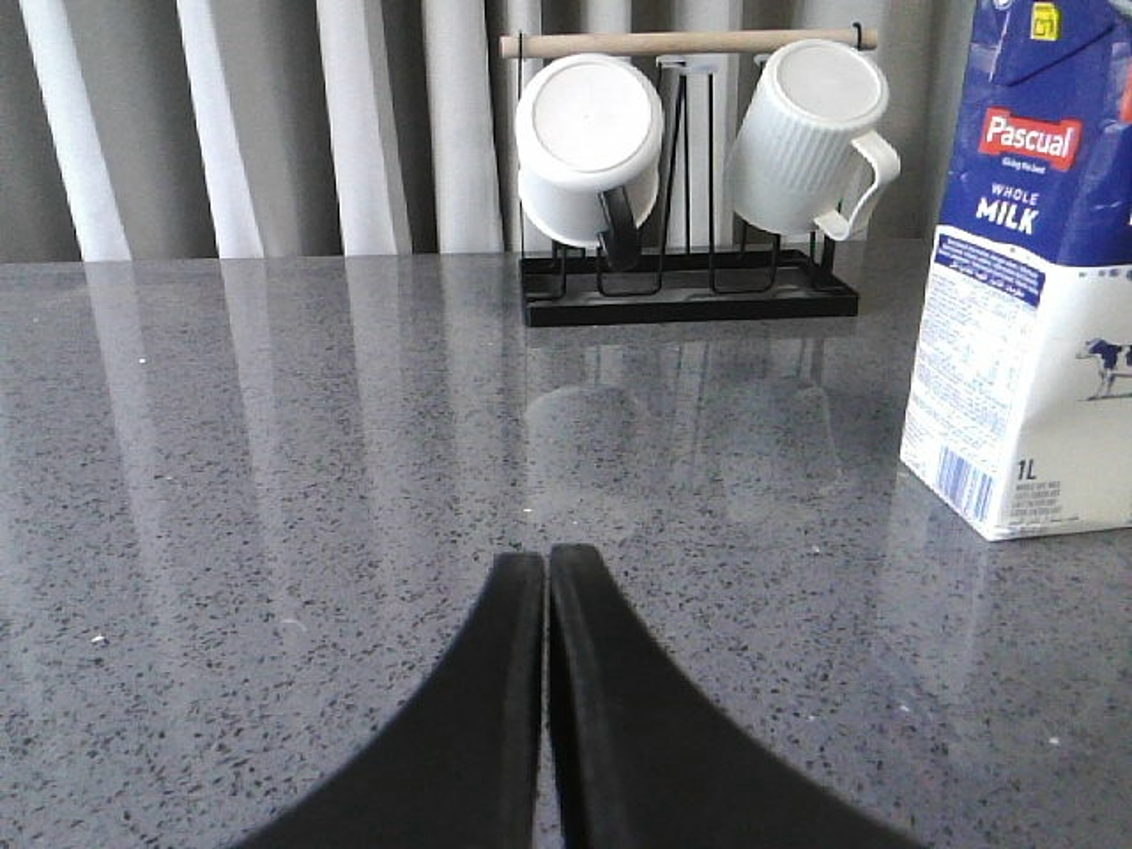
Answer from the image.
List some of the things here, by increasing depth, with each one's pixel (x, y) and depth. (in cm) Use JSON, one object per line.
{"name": "blue white milk carton", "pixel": [1019, 411], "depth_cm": 31.1}
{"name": "white mug", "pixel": [589, 128], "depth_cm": 48.5}
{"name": "white mug", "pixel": [816, 103], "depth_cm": 50.0}
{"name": "black metal mug rack", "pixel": [570, 285], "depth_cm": 63.9}
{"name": "white curtain", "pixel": [131, 130], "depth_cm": 71.1}

